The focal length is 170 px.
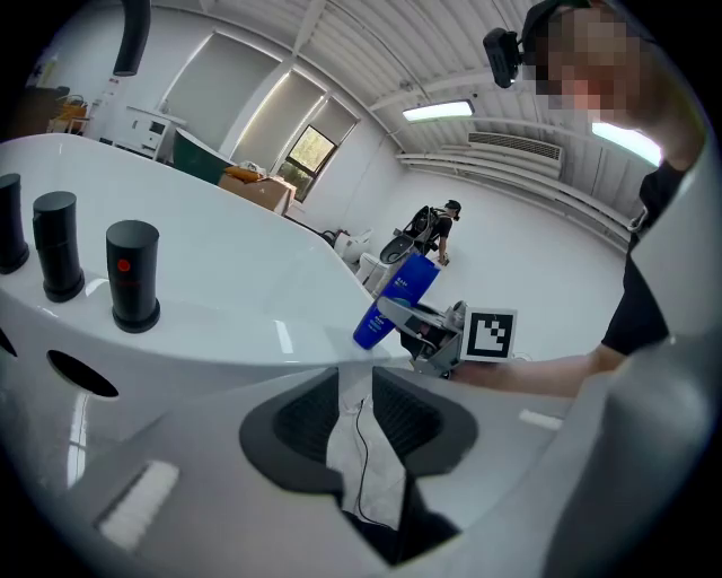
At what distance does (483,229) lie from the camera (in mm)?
2184

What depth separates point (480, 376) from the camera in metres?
0.180

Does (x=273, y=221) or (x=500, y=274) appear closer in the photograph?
(x=273, y=221)

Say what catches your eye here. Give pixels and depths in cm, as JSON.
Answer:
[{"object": "bottle", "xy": [396, 296], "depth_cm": 27.2}]

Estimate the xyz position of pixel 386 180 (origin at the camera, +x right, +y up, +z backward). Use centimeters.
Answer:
(66.9, 249.2, -361.4)

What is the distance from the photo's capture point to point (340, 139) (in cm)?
285.8

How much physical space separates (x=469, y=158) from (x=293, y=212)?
337.9 cm

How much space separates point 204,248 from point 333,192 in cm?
339.9

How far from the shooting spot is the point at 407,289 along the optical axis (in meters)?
0.266

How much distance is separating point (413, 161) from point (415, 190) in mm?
628

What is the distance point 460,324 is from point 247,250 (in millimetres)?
806

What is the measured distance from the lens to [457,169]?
2477 millimetres

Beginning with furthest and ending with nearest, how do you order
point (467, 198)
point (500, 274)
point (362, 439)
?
point (467, 198) > point (500, 274) > point (362, 439)

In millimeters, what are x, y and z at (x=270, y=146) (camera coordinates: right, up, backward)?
(-1608, 2560, -2395)

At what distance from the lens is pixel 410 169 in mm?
3552

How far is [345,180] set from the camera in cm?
332.5

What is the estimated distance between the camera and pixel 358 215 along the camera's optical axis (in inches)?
151.37

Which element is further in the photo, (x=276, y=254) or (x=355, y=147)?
(x=355, y=147)
